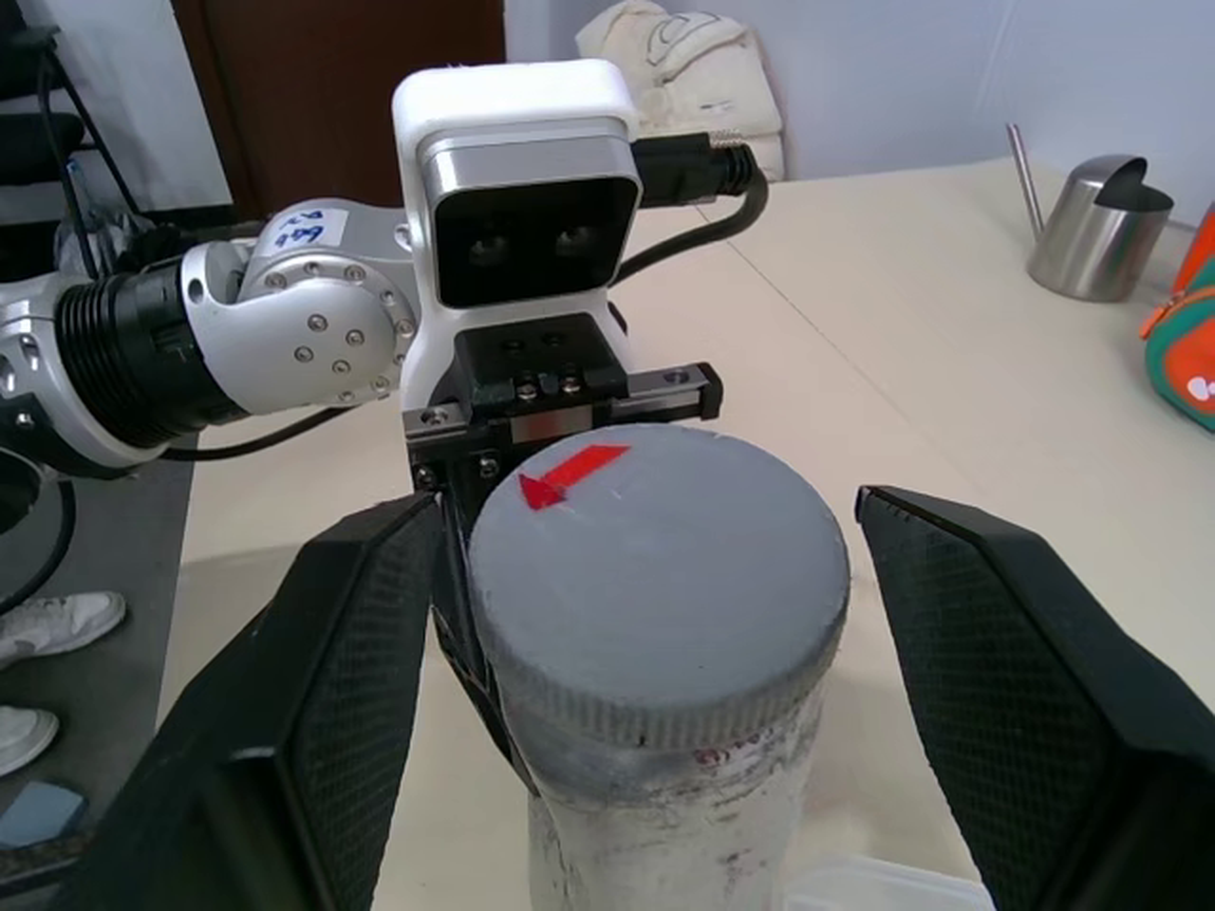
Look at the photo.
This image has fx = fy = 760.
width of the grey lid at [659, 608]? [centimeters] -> 4.5 cm
